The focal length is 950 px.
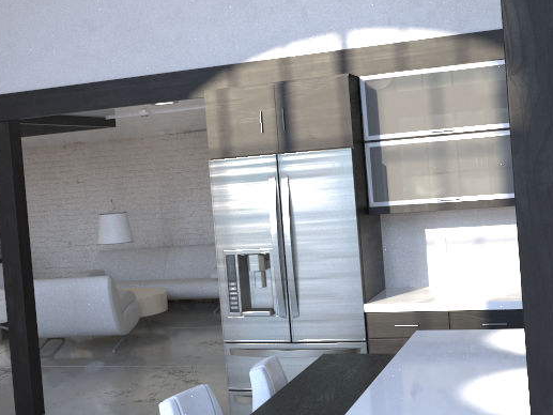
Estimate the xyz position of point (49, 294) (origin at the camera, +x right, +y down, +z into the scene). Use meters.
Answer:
(-2.24, 0.87, 9.22)

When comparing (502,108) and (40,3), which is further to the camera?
(40,3)

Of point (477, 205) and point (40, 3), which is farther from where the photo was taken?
point (40, 3)

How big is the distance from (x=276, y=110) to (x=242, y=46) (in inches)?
34.0

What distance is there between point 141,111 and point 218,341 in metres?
2.65

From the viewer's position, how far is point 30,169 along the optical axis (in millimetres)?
13388

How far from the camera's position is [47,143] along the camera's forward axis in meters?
12.4

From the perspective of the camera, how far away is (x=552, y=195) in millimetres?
1460

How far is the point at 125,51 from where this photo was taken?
6.45m

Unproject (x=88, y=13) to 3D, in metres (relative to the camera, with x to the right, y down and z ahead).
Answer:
(-1.31, -1.35, 6.51)

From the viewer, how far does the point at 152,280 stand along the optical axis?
1197 centimetres

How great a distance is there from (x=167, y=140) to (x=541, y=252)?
11.5 metres

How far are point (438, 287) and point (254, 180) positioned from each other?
4.40 feet

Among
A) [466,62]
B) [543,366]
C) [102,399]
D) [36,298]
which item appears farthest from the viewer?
[36,298]

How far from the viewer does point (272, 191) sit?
547cm

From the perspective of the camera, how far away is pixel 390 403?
286cm

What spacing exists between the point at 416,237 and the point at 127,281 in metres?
6.71

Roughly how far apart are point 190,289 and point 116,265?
5.09ft

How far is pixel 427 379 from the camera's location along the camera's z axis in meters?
3.15

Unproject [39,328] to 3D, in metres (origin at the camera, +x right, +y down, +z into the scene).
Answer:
(-2.40, 1.23, 9.43)

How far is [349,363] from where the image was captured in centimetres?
391

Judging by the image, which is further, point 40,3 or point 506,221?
point 40,3

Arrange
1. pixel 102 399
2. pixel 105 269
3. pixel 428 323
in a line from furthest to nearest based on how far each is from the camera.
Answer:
pixel 105 269, pixel 102 399, pixel 428 323
